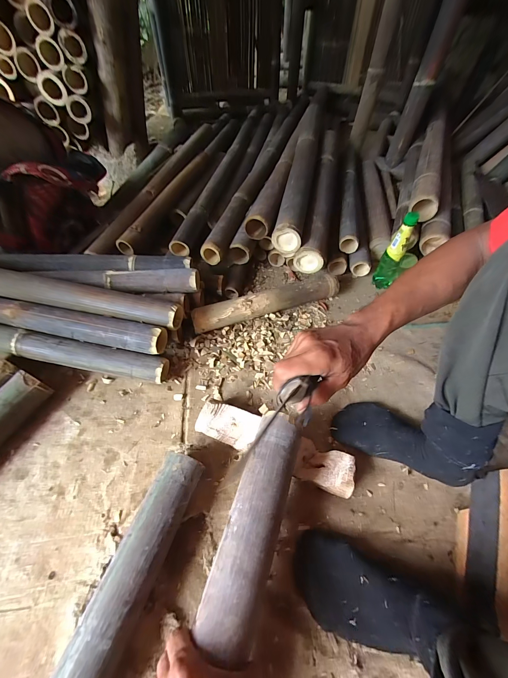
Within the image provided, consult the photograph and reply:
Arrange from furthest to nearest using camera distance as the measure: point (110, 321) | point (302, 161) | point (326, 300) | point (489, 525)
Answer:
point (302, 161), point (326, 300), point (110, 321), point (489, 525)

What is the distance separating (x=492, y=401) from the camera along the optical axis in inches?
12.55

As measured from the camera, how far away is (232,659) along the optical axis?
1.003ft

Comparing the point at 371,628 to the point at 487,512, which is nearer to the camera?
the point at 371,628

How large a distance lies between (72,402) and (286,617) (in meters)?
0.557

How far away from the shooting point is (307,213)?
747 millimetres

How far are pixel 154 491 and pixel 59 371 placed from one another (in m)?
0.389

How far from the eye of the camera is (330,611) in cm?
38.4

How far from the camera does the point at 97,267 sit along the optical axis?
684 millimetres

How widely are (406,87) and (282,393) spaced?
6.826ft

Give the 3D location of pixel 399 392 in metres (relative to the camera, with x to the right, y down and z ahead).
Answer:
(0.333, 0.121, 0.616)

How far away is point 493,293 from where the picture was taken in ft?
0.868

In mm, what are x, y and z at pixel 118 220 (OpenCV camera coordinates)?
(-406, -357, 810)

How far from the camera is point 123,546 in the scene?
393 millimetres

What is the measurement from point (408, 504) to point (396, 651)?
19.3 cm

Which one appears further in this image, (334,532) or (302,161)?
(302,161)

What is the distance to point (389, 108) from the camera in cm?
150.9

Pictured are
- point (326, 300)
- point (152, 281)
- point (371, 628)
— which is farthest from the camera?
point (326, 300)

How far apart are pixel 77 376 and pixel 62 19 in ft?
3.497

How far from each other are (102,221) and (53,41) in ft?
1.791

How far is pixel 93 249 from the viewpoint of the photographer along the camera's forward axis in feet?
2.439

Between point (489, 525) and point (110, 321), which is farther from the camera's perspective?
point (110, 321)

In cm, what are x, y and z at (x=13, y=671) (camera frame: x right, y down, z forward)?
(-32.5, 45.0, 36.4)
